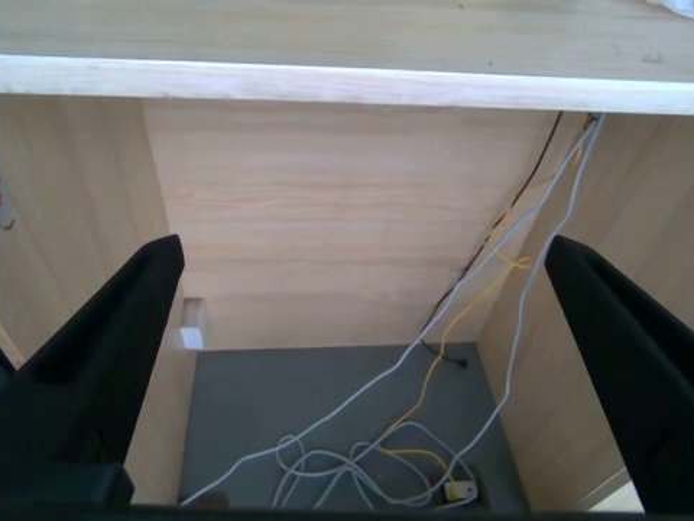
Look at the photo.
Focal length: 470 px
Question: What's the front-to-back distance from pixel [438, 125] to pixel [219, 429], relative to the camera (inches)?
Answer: 9.4

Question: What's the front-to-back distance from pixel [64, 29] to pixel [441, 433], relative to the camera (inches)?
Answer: 30.8

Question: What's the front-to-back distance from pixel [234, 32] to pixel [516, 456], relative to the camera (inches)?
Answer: 29.9

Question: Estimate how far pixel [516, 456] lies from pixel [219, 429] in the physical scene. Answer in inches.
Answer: 24.6

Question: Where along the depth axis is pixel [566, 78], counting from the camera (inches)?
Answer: 9.6

